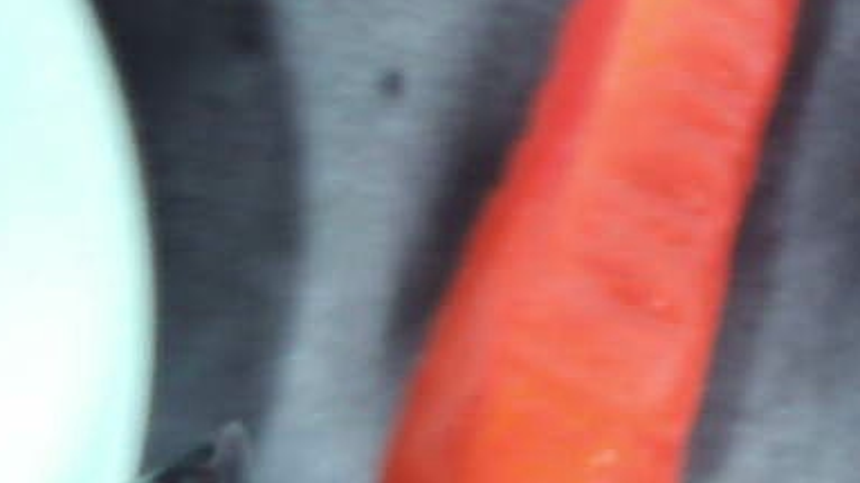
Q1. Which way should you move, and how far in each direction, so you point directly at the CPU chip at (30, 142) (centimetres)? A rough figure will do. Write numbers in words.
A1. not found

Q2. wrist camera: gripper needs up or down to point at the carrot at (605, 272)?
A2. up

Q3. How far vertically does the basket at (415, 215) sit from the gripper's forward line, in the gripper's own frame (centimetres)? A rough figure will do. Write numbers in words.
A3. not in frame

